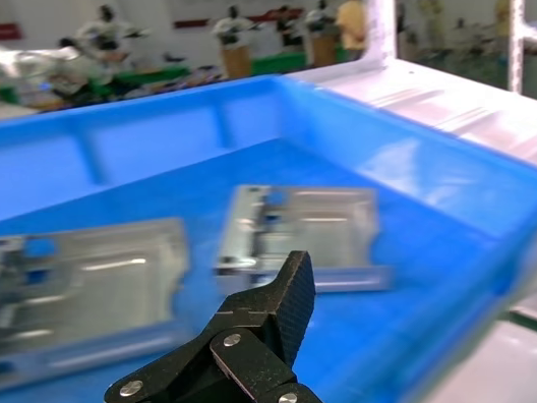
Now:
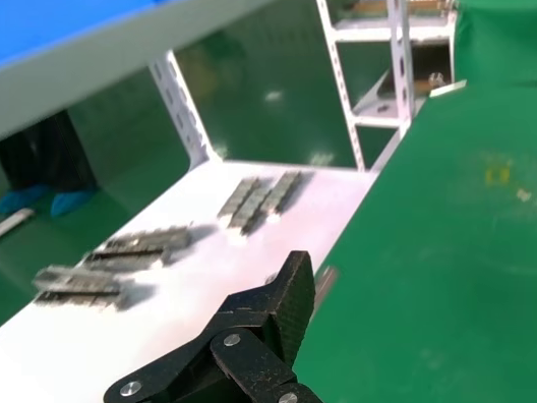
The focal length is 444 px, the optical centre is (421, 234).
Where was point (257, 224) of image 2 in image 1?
[438, 373]
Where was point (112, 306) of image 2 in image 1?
out of view
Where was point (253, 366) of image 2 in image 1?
on the gripper
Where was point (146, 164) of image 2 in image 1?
hidden
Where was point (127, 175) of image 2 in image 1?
hidden
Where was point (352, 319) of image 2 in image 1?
out of view
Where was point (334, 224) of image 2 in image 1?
[512, 396]
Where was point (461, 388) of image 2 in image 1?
out of view
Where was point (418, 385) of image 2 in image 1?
out of view
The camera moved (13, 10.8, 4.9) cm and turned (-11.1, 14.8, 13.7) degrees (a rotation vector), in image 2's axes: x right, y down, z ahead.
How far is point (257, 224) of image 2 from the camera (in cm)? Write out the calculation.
Match in image 1: (438, 373)
Lens distortion: small
With the camera's turn undone = (438, 373) rotated by (11.1, -14.8, -13.7) degrees = (346, 290)
Disparity in x = 346 - 257 = 89 px
Pixels from centre = 346 - 421 = -75 px
Depth = (focal length · move right - pixels from centre · move ahead) / disparity = (444 · 13 - (-75) · 4.9) / 89 = (5772 - (-367.5)) / 89 = 6139.5 / 89 = 69.0 cm
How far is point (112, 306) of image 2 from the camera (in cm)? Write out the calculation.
Match in image 1: out of view, so can't triangulate
Depth ≈ 57.7 cm
